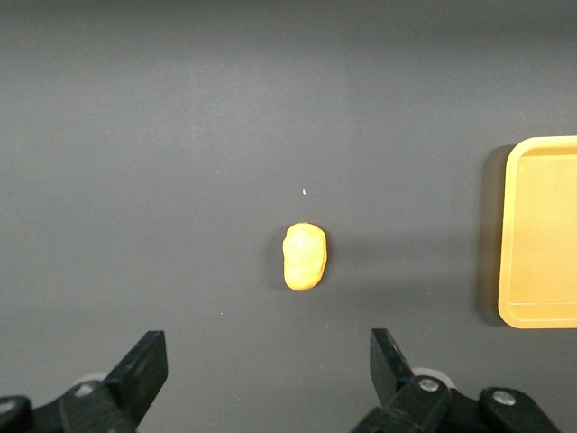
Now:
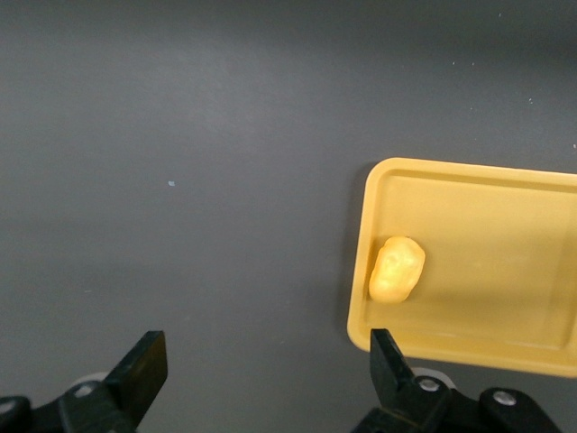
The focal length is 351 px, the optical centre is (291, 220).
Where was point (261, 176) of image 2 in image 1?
[394, 174]
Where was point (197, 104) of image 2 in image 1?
[327, 111]
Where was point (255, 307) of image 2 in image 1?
[397, 304]
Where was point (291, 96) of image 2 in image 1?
[419, 93]
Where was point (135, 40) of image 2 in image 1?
[260, 55]
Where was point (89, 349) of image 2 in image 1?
[225, 373]
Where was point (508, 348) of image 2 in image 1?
out of view
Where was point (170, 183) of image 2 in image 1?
[304, 192]
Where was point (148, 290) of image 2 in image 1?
[285, 303]
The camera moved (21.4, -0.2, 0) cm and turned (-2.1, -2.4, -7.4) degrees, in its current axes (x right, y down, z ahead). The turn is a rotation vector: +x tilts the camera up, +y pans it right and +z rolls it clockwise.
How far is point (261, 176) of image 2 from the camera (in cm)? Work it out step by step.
In image 1: (394, 174)
Lens distortion: small
With the camera's turn undone = (394, 174) rotated by (2.1, 2.4, 7.4) degrees = (417, 175)
Disparity in x = 417 − 261 = 156 px
Pixels from centre = 417 − 291 = 126 px
Depth = (focal length × move right − pixels from centre × move ahead) / disparity = (351 × 21.4 − 126 × 0) / 156 = (7511.4 − 0) / 156 = 7511.4 / 156 = 48.1 cm
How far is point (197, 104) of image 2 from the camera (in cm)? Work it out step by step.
In image 1: (327, 111)
Lens distortion: small
With the camera's turn undone = (327, 111) rotated by (2.1, 2.4, 7.4) degrees = (357, 103)
Disparity in x = 357 − 197 = 160 px
Pixels from centre = 357 − 291 = 66 px
Depth = (focal length × move right − pixels from centre × move ahead) / disparity = (351 × 21.4 − 66 × 0) / 160 = (7511.4 − 0) / 160 = 7511.4 / 160 = 46.9 cm
